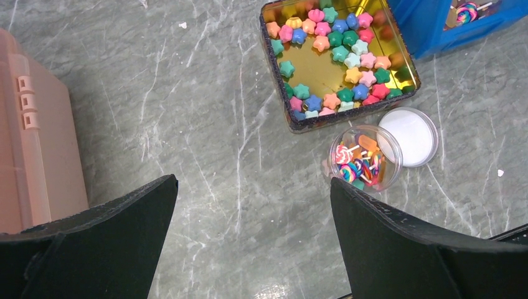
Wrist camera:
- How far apart sideways are the gripper tips and the white lid located at [408, 124], and in what direction? Reply in plain English.
- Close to 20.9 cm to the right.
- What is the distance between the camera and the blue plastic bin located at [420, 15]? Reply in plain English.
- About 34.3 cm from the camera.
- How far does the TCP still need to travel forward to reach the level of the white lid located at [408, 124]? Reply in plain English.
- The white lid located at [408, 124]: 19.0 cm.
